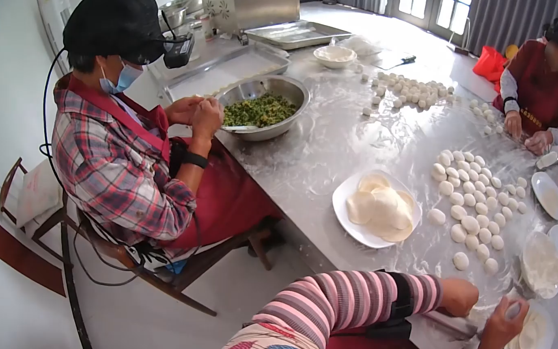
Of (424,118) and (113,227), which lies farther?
(424,118)

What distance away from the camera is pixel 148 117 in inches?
22.46

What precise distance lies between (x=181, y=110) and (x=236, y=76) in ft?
1.298

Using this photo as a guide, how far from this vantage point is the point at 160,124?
1.819 ft

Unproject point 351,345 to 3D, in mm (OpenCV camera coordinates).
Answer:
(130, 322, 375)

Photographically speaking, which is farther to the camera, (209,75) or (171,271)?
(209,75)

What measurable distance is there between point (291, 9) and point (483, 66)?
245.4cm

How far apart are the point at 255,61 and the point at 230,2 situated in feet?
1.419

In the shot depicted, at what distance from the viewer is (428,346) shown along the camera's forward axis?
31.6 centimetres

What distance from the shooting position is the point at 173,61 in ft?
1.312

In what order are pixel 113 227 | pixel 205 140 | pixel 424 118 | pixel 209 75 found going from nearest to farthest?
pixel 113 227 < pixel 205 140 < pixel 424 118 < pixel 209 75

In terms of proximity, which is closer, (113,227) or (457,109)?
(113,227)

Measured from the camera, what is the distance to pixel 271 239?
1054 mm

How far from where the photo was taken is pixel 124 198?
389 millimetres

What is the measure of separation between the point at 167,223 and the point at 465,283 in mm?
562

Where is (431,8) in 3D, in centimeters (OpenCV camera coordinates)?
(259.1, -313.3, 314.3)

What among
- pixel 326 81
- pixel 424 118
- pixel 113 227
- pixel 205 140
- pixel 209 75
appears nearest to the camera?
pixel 113 227

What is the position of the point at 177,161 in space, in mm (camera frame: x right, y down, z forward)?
(-238, -35, 552)

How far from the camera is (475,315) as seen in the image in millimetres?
319

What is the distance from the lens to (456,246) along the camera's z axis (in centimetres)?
42.9

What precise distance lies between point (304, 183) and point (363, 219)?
0.165 m

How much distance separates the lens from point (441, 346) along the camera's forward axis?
30.9 cm

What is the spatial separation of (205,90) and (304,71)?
1.303 feet
